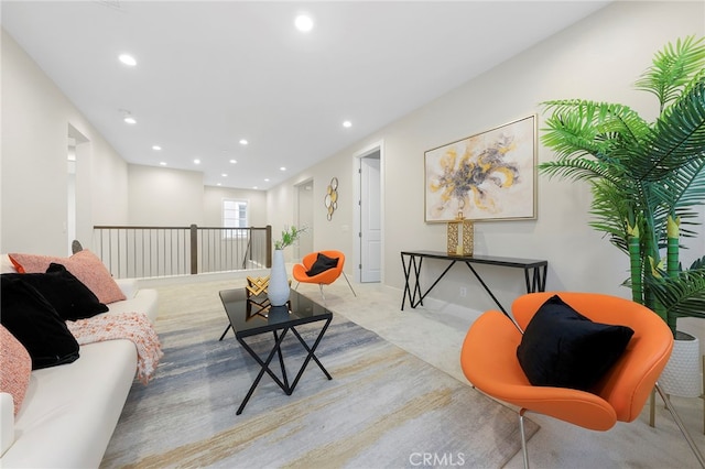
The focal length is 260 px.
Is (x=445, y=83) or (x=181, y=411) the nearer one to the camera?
(x=181, y=411)

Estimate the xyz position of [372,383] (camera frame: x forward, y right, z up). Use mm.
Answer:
(1693, 135, -985)

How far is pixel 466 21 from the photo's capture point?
79.8 inches

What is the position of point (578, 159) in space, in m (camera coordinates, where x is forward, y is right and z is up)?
(1.59, 1.40, 0.47)

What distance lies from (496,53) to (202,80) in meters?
3.02

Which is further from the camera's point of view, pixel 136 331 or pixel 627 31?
pixel 627 31

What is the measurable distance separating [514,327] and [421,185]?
232cm

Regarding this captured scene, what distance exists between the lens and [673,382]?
129 centimetres

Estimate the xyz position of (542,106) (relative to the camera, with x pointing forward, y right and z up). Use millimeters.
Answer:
(2273, 1684, 1137)

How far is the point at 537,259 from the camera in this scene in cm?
233

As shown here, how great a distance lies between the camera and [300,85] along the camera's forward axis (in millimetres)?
2898

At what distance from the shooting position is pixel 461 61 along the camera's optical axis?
2.52 metres

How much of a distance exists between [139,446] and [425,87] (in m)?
3.73

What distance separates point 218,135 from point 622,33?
4961 mm

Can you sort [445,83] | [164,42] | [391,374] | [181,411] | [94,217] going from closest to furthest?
1. [181,411]
2. [391,374]
3. [164,42]
4. [445,83]
5. [94,217]

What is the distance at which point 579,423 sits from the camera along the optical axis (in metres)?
0.91

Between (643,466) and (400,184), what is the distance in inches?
129

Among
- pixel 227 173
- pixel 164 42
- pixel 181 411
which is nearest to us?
pixel 181 411

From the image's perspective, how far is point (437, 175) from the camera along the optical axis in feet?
10.5

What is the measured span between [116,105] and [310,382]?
13.8 feet

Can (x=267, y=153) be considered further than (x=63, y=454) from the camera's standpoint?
Yes

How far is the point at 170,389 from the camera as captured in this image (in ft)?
5.38

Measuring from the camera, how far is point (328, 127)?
4.08 m
